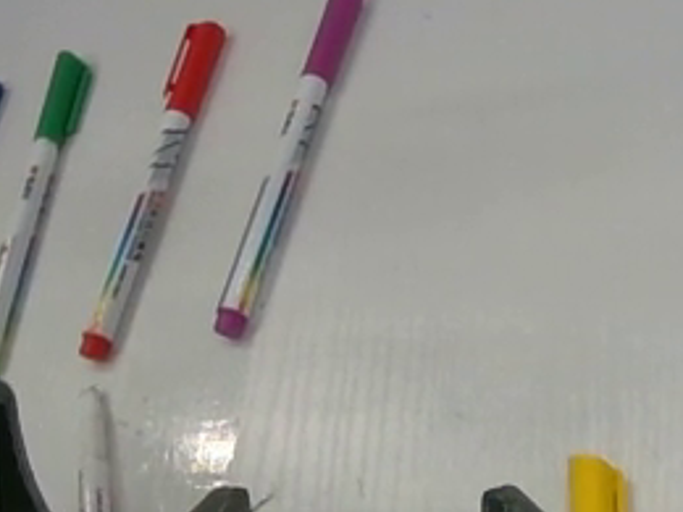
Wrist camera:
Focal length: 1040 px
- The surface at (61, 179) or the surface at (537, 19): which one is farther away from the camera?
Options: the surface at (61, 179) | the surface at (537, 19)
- the surface at (61, 179)
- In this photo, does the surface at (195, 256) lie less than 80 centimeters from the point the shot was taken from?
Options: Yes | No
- Yes
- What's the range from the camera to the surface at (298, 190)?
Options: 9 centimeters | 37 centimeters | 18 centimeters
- 37 centimeters
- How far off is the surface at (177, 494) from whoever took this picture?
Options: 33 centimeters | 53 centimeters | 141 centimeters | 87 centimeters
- 33 centimeters
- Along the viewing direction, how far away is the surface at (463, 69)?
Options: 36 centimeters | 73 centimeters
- 36 centimeters
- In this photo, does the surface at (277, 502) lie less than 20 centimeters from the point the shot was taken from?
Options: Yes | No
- No
